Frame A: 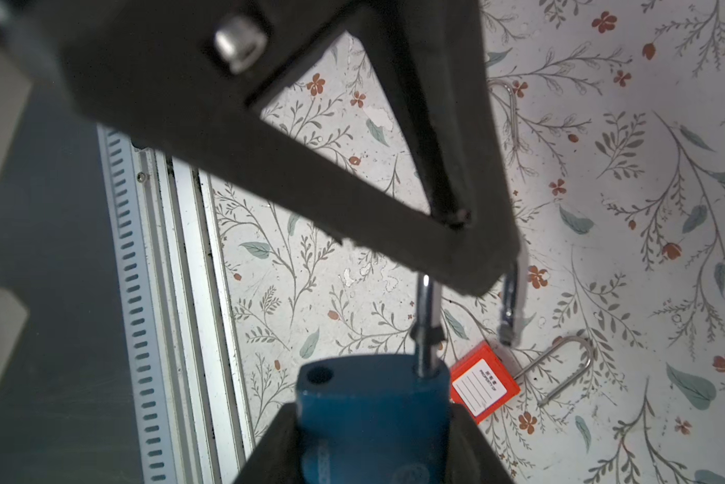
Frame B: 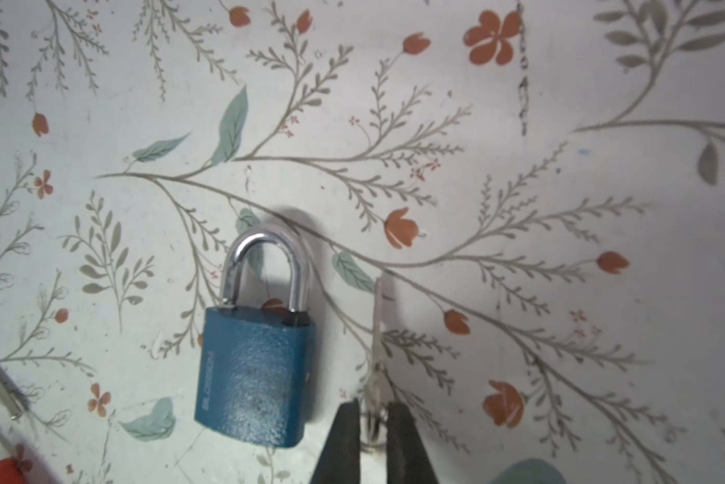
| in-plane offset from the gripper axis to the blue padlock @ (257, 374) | left by 3.5cm, then up by 0.1cm |
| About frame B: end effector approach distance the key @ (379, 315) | 2.5cm |
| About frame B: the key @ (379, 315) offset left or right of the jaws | right by 0.3cm |
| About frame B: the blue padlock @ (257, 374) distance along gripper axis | 1.4cm |
